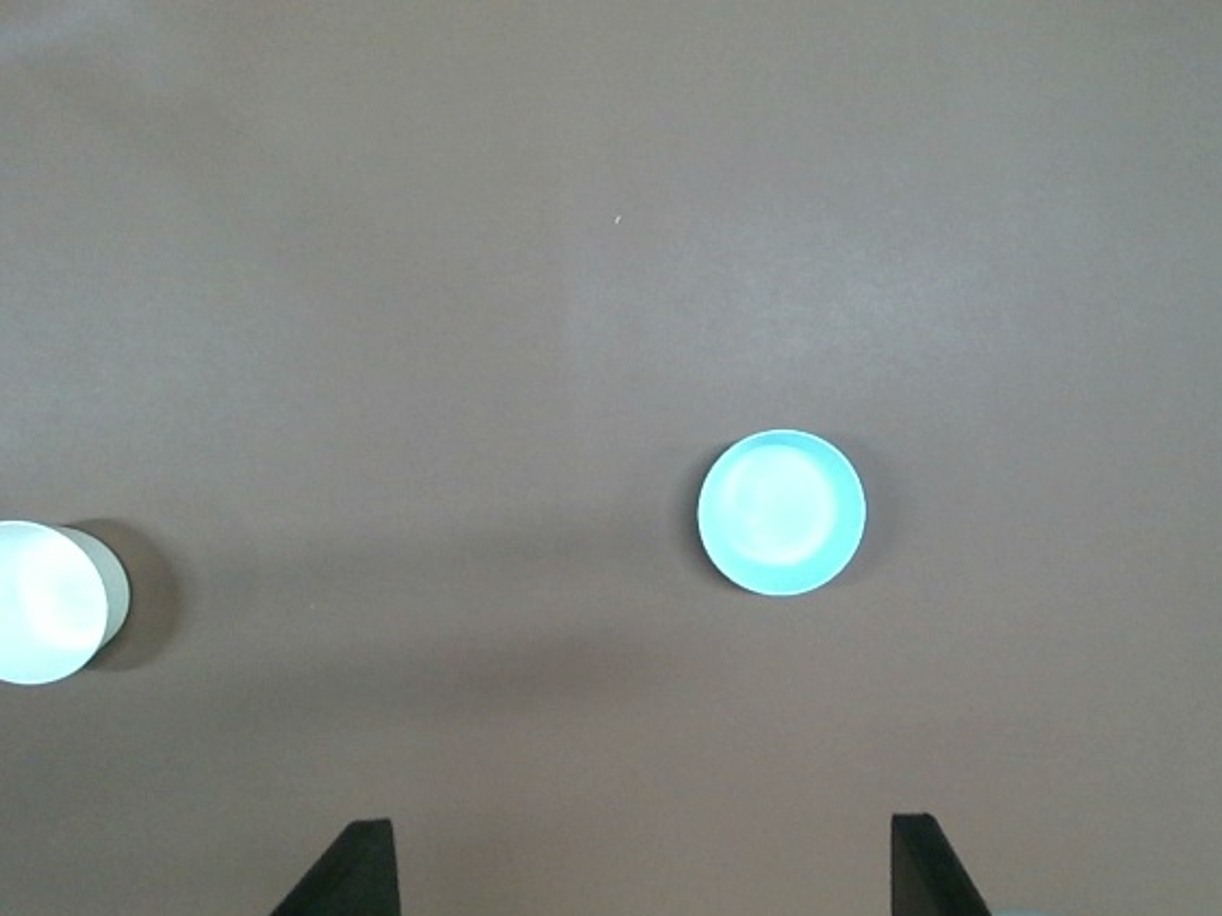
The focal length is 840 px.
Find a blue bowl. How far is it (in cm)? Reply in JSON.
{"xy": [782, 513], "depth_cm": 64.0}
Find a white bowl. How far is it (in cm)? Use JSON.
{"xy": [46, 600], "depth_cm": 61.0}
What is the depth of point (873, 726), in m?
0.671
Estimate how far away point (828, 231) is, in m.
0.614
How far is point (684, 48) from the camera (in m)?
0.593
